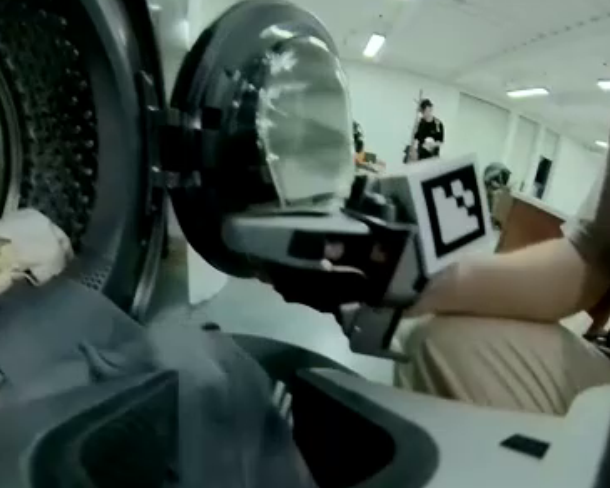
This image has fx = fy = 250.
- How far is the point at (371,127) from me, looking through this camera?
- 519.9 cm
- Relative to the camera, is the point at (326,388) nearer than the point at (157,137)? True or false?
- true
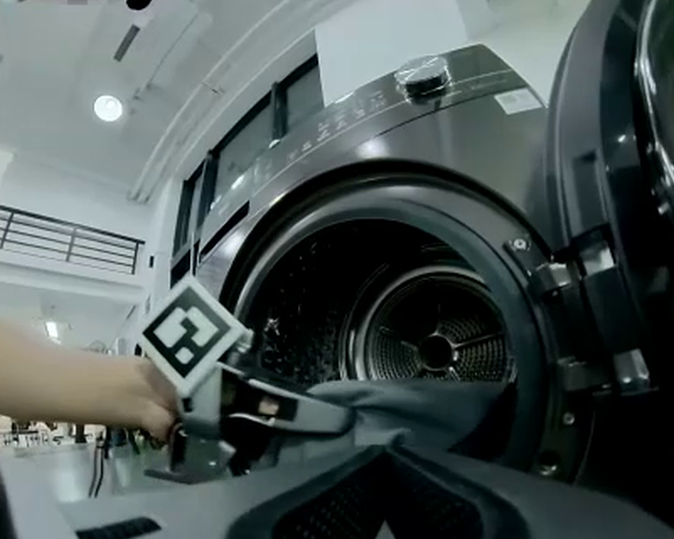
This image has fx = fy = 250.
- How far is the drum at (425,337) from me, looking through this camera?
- 64.8 cm
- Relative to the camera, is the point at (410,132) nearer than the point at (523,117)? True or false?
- false
